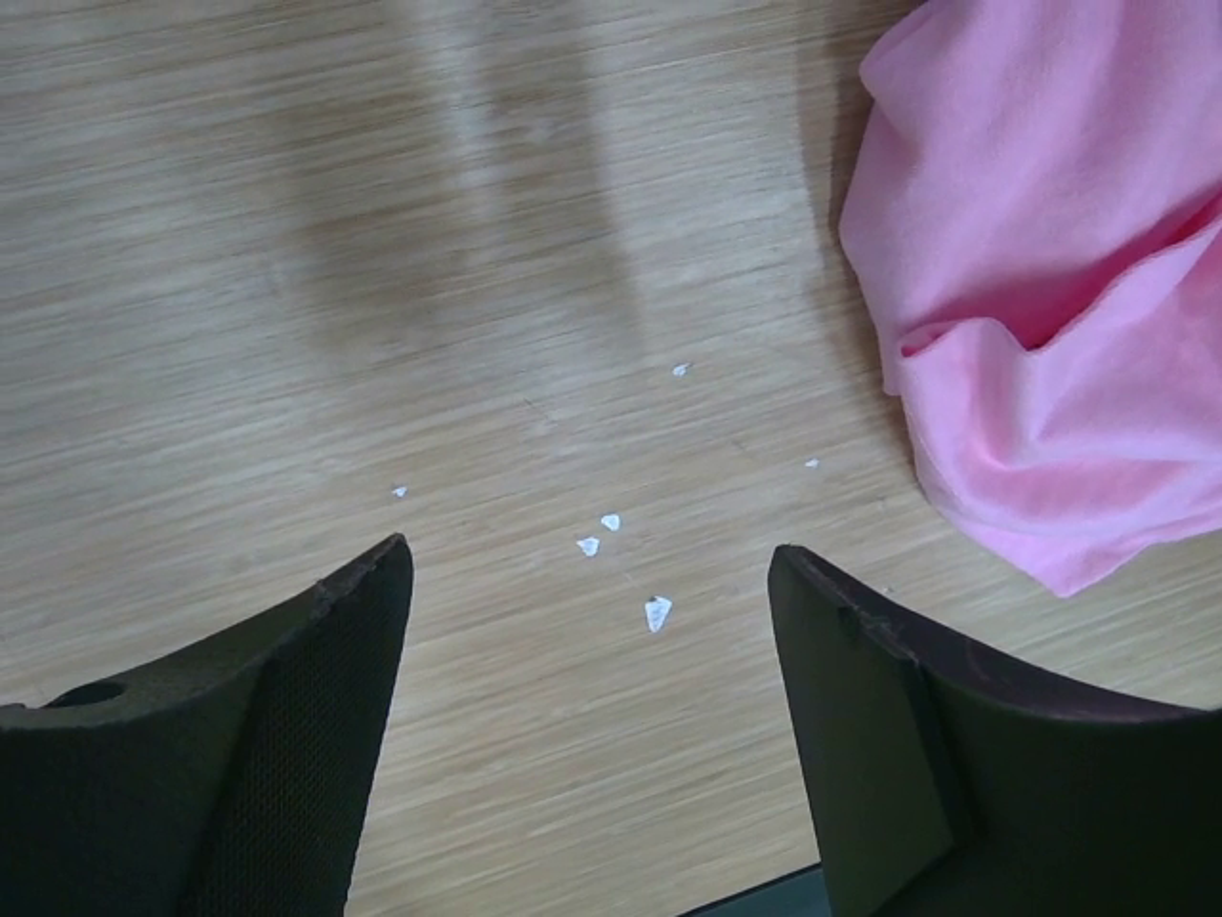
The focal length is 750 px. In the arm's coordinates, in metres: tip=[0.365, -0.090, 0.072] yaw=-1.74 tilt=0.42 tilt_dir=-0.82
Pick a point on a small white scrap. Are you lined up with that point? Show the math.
Small white scrap: at (659, 606)
Going straight down, the gripper lands at: (537, 417)
Gap right in the image ≈ 0.040 m
Gap up in the image ≈ -0.078 m
Image right, in the arm's axes = (cos(yaw), sin(yaw)) = (cos(-1.74), sin(-1.74)) = (-0.168, -0.986)
Image up, in the arm's axes = (-sin(yaw), cos(yaw)) = (0.986, -0.168)
Move = gap right * image right + gap up * image up = 0.040 * (-0.168, -0.986) + (-0.078) * (0.986, -0.168) = (-0.084, -0.026) m
New position = tip + move = (0.365, -0.090) + (-0.084, -0.026) = (0.281, -0.116) m
Length of the move = sqrt((-0.084)^2 + (-0.026)^2) = 0.088 m
Lined up (within 0.02 m)? 0.088 >= 0.02, so no
